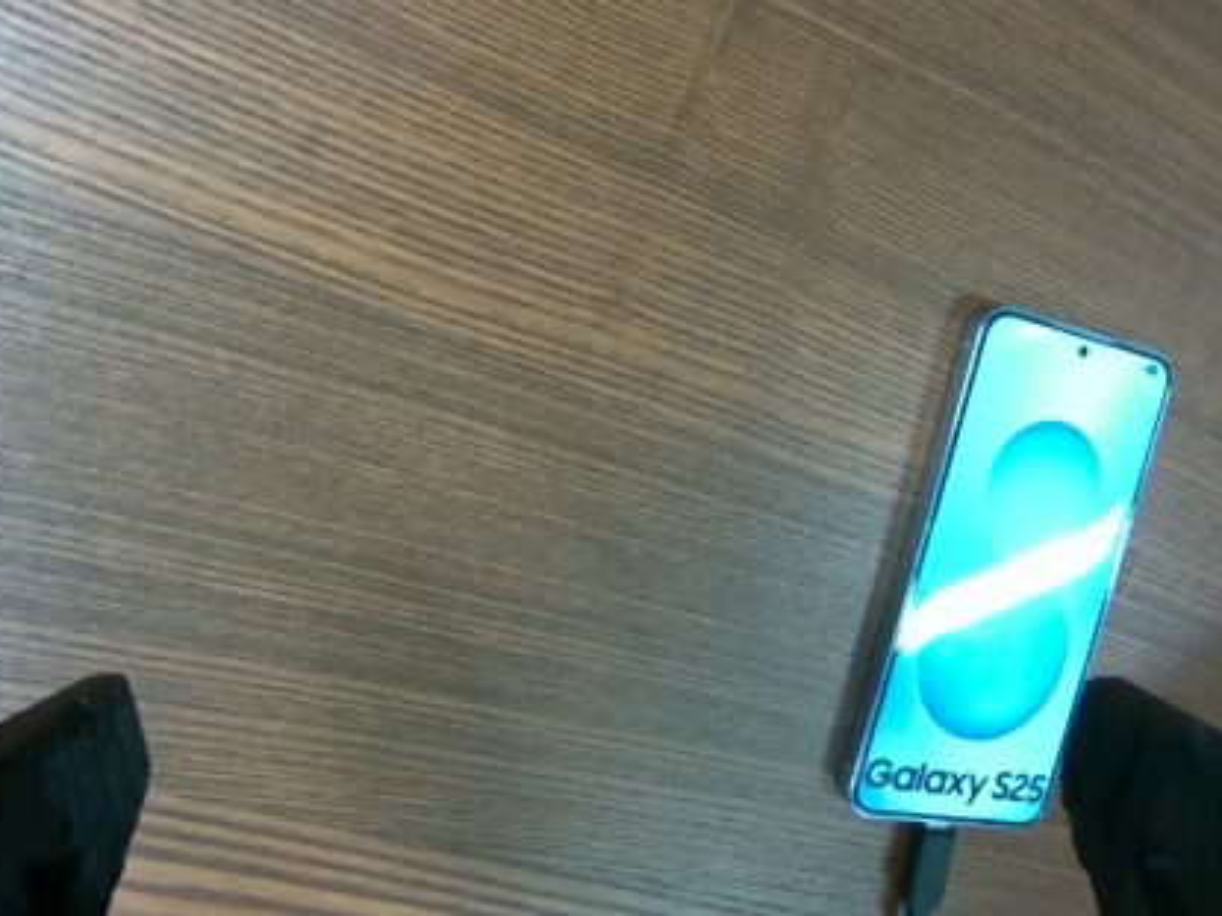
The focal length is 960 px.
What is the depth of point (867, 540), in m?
0.262
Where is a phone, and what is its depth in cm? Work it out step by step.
Position in the image: (1064, 390)
Edge pixels: (935, 823), (1080, 331)
Apparent size = √((1080 - 935)² + (823 - 331)²) = 513 px
Actual size ≈ 14.6 cm
Distance from the camera = focal length · actual size / apparent size = 960 · 14.6 / 513 = 27.3 cm
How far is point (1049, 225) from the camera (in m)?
0.268
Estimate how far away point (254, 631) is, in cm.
21.4
